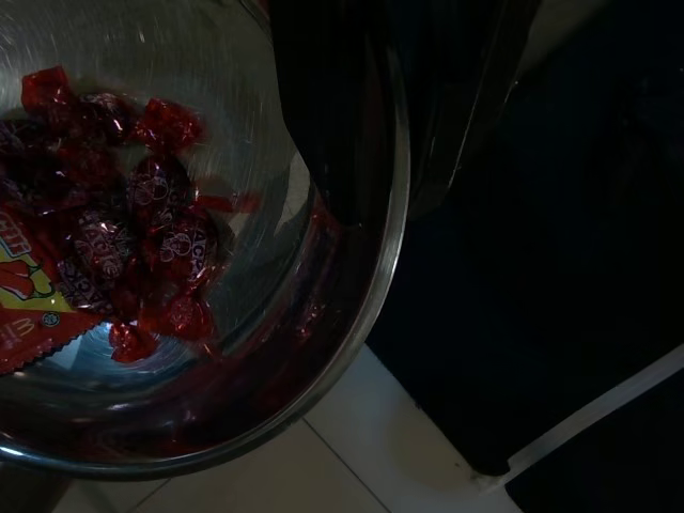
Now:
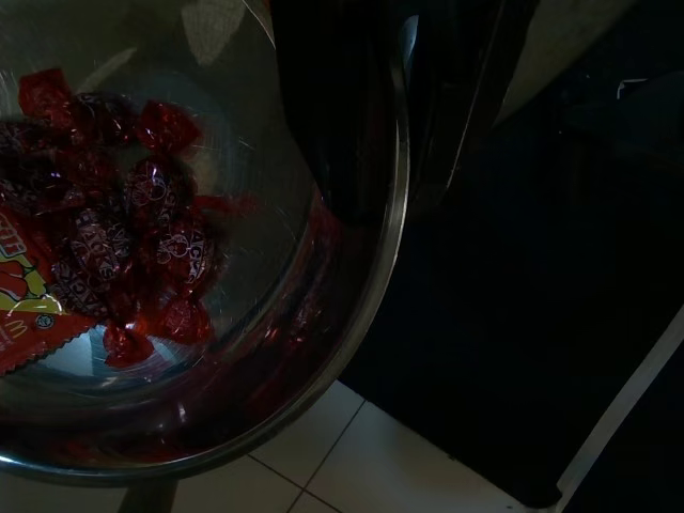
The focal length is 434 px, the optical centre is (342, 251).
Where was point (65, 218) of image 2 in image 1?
moved
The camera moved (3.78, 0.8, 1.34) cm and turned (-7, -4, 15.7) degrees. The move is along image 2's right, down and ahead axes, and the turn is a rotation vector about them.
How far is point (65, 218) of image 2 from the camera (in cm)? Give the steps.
In image 1: it moved, so can't triangulate
Depth ≈ 13.4 cm
